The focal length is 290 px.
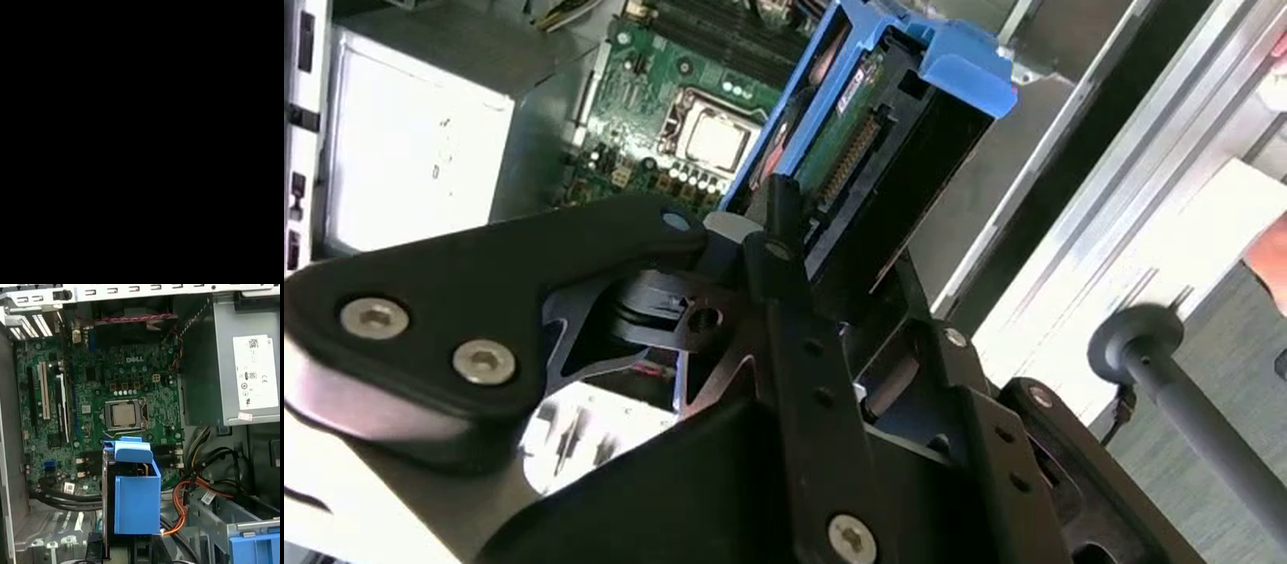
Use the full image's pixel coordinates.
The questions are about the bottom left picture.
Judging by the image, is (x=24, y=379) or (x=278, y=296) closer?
(x=278, y=296)

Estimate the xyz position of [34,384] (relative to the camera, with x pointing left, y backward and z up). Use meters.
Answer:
(0.159, -0.429, 0.060)

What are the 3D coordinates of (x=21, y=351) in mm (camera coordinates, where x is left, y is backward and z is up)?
(181, -428, 111)

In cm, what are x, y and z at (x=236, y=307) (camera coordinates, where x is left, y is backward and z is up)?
(-10.1, -32.1, 12.3)

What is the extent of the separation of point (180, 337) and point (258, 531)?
0.930 feet

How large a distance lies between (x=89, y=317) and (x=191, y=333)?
0.482 ft

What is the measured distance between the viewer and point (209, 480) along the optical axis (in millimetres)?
454

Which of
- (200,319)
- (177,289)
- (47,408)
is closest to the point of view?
(177,289)

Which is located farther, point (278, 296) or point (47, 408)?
point (47, 408)

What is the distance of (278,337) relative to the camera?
13.01 inches

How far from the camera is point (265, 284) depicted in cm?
31.4

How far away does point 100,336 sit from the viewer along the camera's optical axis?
349 mm

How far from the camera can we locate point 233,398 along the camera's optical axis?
32.3 cm

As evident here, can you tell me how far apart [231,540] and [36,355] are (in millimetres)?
361

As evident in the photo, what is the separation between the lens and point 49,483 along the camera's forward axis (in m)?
0.416

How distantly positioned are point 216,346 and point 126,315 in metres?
0.102

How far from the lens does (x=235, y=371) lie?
324 millimetres

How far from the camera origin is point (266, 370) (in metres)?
0.328

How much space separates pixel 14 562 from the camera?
28.4cm

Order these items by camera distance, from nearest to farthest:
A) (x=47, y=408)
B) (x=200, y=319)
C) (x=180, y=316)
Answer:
(x=200, y=319) < (x=180, y=316) < (x=47, y=408)

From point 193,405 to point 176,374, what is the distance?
2.57 inches

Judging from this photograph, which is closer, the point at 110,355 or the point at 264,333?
the point at 264,333

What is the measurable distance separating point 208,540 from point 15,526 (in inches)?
9.63
